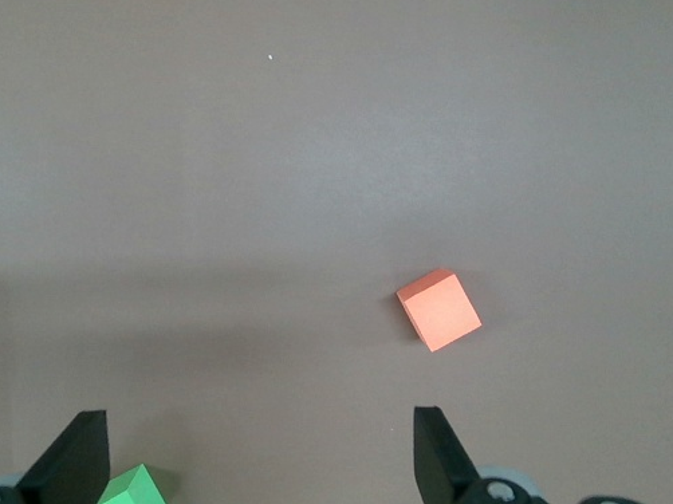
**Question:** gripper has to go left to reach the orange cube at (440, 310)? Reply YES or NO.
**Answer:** NO.

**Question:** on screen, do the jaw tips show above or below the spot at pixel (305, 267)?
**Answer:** Below.

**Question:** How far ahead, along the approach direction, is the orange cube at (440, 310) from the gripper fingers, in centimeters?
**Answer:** Approx. 36.9 centimeters.

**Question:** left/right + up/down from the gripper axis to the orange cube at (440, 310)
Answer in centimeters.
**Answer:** Right: 16.5 centimeters / down: 6.8 centimeters.

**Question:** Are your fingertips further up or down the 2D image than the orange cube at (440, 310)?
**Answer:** Down.

